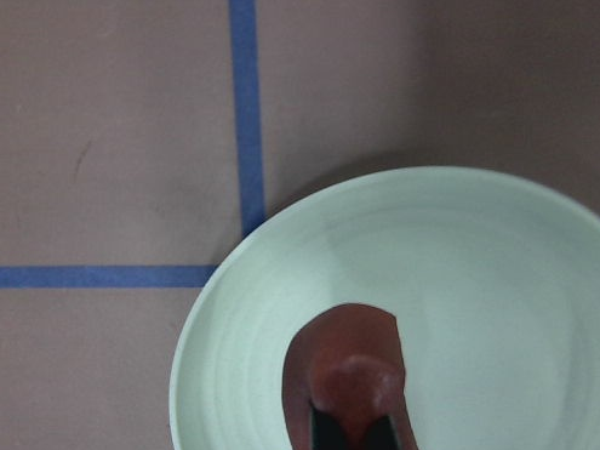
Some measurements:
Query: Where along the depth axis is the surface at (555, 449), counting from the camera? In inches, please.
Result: 10 inches
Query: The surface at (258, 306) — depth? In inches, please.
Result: 10 inches
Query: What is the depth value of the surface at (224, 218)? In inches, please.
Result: 10 inches
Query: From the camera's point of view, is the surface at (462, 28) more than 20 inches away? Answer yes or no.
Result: no
